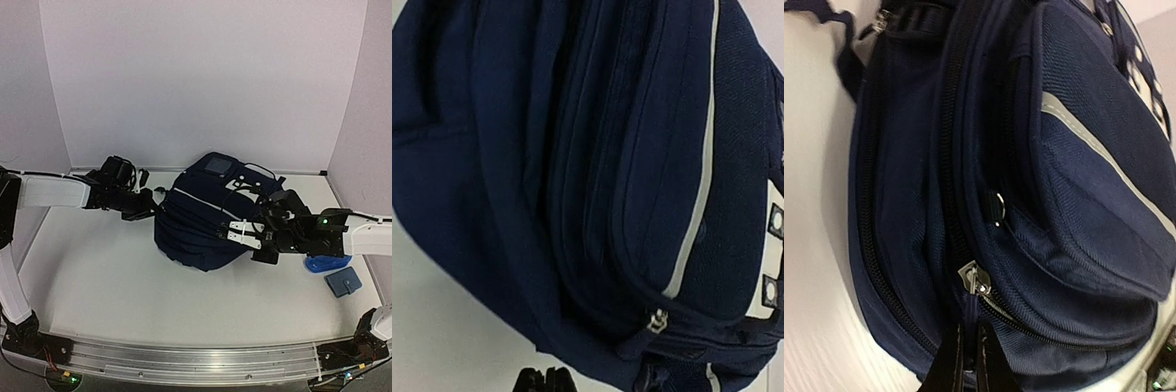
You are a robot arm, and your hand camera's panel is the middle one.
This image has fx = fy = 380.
* **the spot at column 406, row 391 distance from lens (cm):** 19.6
* **estimated depth of the spot at column 494, row 386 (cm):** 23.7
* **camera-to-spot at column 442, row 349 distance (cm):** 21.6
* **the spot at column 409, row 298 depth (from camera) (cm):** 20.6
* **z offset the spot at column 780, row 29 from the spot at column 405, row 252 (cm):** 27.1
* **the spot at column 394, row 309 depth (cm):** 19.9
* **real distance the spot at column 409, row 298 to the spot at column 405, row 252 (cm):** 2.9
* **d(the spot at column 494, row 386, the spot at column 442, row 349) (cm):** 5.0
